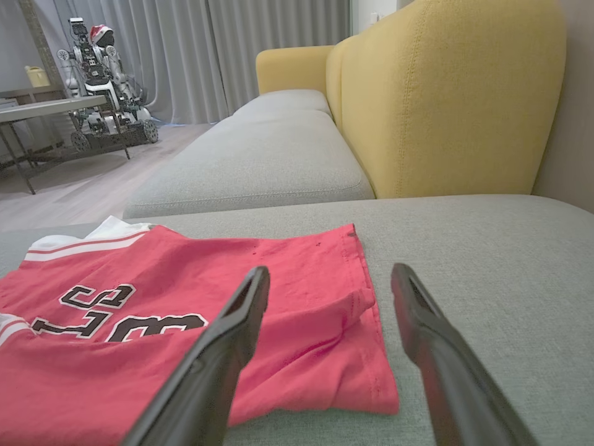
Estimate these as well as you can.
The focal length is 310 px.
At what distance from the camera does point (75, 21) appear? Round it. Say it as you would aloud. two hundred forty-six centimetres
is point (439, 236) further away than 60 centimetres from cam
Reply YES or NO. NO
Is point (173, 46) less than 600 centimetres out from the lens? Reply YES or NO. YES
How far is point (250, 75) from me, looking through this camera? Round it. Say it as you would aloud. three hundred fifty-nine centimetres
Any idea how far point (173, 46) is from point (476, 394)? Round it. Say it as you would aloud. four hundred nineteen centimetres
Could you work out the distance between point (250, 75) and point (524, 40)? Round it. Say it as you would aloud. three hundred fifty-one centimetres
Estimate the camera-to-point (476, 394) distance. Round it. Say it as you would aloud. six centimetres
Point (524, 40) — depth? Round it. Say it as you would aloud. forty-seven centimetres
